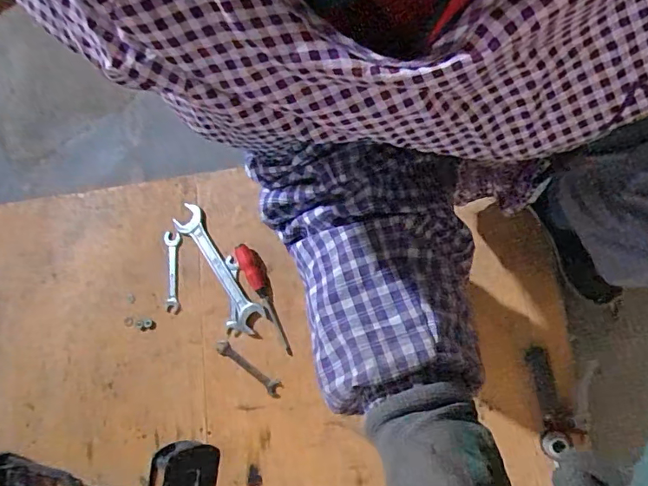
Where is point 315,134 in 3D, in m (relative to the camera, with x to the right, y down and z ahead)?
(-0.005, -0.058, 0.259)

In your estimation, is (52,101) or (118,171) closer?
(118,171)

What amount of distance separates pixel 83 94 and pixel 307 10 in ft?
3.71

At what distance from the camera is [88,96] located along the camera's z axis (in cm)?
114.0

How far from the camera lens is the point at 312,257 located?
348 mm

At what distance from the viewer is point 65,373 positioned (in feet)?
3.16

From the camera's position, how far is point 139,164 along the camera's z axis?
104.8 cm

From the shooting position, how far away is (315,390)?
89.3 cm

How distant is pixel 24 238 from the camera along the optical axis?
1035 mm

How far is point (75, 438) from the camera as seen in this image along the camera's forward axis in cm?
92.8

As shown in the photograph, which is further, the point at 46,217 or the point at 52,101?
the point at 52,101

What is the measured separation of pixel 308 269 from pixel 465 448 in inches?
6.14

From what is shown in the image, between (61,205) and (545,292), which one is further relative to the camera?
(61,205)

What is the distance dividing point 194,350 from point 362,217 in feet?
2.21

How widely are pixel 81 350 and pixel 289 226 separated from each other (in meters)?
0.79

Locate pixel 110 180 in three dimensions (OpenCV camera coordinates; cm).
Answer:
(-45.8, -13.5, 103.7)

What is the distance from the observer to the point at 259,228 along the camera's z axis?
0.96 metres

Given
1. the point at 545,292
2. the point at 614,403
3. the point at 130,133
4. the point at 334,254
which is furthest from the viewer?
the point at 130,133

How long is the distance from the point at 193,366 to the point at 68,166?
547 millimetres

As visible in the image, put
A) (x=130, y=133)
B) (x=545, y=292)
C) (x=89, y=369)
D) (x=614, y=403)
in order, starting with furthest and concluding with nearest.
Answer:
(x=130, y=133) → (x=89, y=369) → (x=545, y=292) → (x=614, y=403)

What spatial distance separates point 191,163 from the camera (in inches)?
39.98

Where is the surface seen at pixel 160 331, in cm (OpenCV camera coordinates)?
(-31.5, 17.0, 93.3)

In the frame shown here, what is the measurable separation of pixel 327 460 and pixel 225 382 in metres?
0.23
